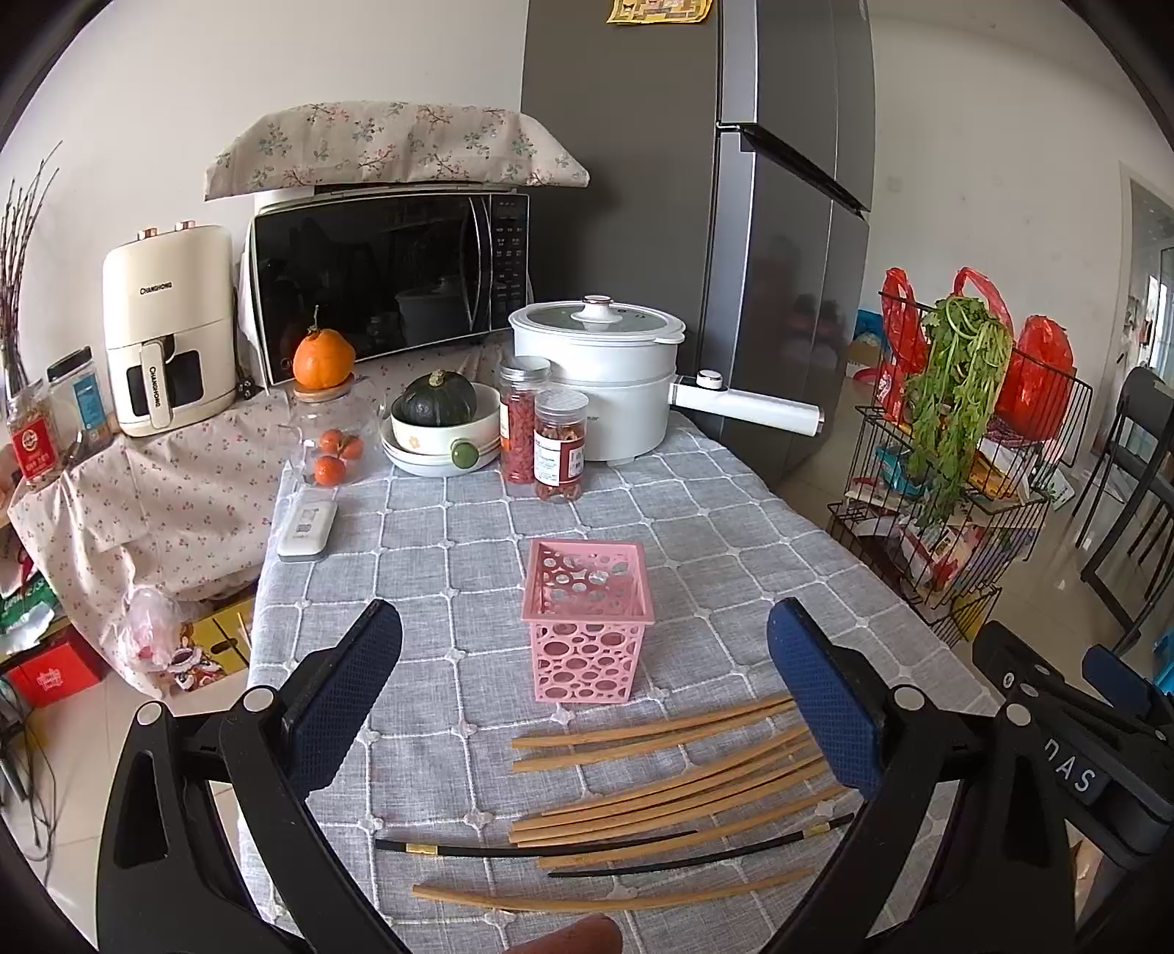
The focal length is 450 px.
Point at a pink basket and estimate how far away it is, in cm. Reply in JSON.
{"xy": [601, 647], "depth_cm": 27.1}
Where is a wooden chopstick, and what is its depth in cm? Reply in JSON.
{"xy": [772, 700], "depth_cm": 30.1}
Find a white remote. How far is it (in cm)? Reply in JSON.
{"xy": [307, 528], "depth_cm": 42.3}
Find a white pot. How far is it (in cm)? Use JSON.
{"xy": [613, 352], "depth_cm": 51.3}
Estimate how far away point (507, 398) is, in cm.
50.8
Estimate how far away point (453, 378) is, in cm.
57.0
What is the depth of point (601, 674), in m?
0.288
